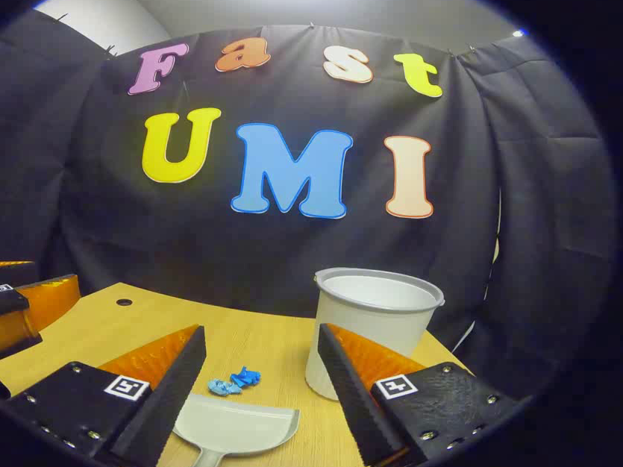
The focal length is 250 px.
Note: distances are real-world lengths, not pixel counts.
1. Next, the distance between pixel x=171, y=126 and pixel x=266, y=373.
I get 81.2 cm.
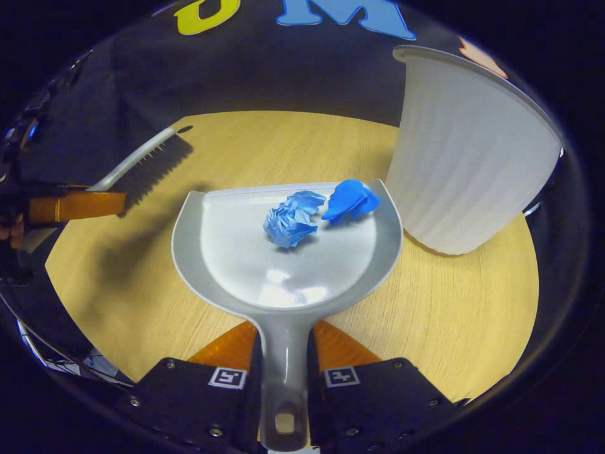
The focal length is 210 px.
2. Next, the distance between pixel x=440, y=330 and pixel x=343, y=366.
I get 14.7 cm.
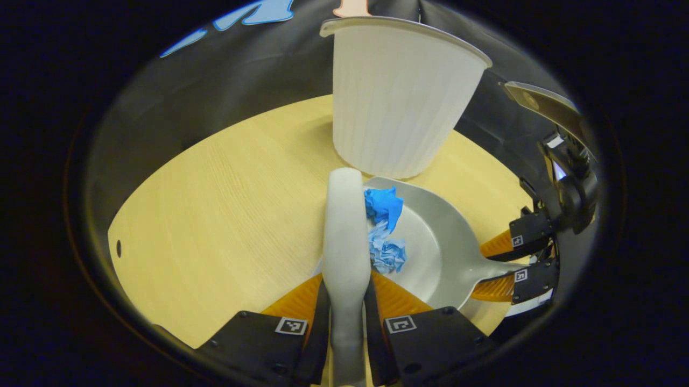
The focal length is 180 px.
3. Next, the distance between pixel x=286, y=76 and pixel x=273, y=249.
I get 44.6 cm.
